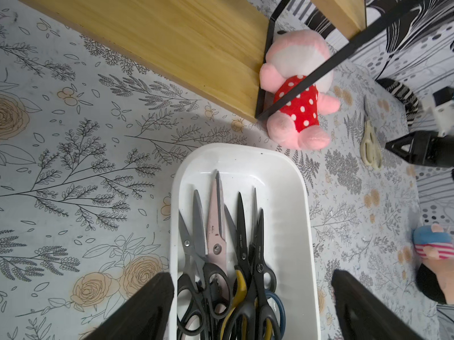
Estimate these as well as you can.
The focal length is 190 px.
### Along the gripper's forward direction, how far do the fingertips have left to the box located at [303, 188]?
approximately 15.1 cm

### Where does the box located at [303, 188] sit laterally compared with the fingertips?
right: 7.1 cm

